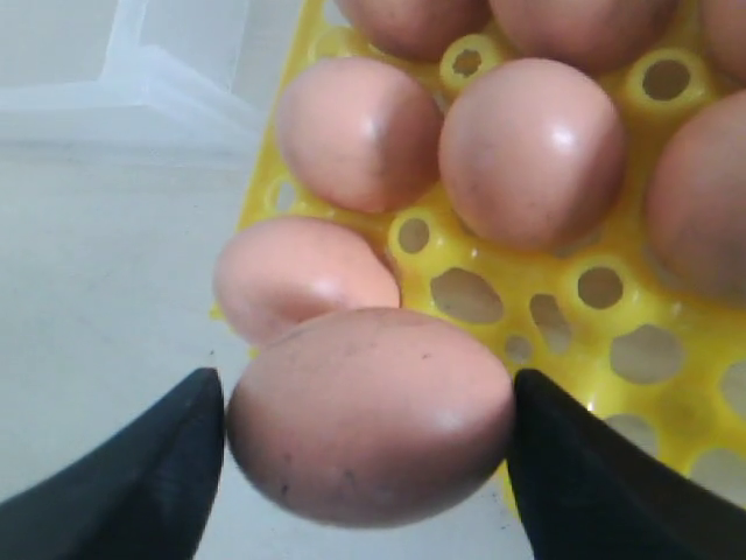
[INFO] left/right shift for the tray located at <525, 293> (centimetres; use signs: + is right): 3.8
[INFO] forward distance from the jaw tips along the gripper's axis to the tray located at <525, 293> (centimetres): 2.7
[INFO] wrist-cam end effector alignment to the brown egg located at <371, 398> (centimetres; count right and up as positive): (0.0, 1.6)
